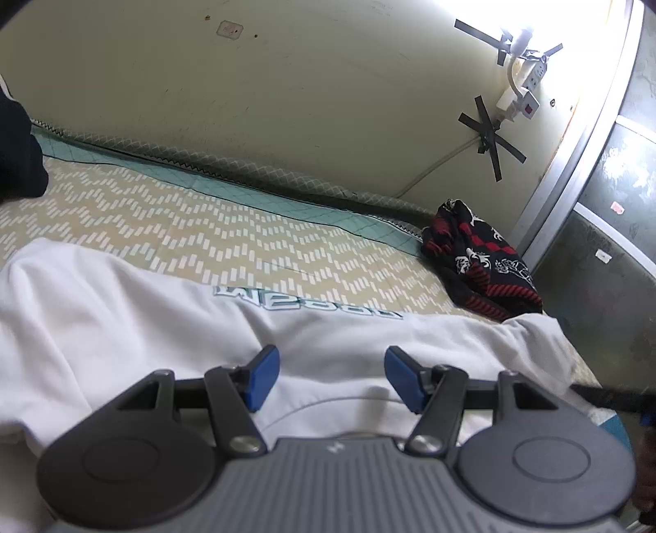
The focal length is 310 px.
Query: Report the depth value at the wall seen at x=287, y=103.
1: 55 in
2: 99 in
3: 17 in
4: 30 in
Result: 3: 17 in
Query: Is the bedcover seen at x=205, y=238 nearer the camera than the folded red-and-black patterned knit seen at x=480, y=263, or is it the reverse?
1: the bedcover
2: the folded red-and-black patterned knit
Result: 1: the bedcover
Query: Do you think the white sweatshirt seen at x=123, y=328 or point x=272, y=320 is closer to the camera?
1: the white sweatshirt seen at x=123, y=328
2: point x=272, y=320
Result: 1: the white sweatshirt seen at x=123, y=328
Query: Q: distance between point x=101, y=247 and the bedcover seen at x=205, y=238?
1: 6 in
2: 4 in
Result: 2: 4 in
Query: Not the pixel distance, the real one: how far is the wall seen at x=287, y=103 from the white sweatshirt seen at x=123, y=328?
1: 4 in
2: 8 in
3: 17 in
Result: 3: 17 in
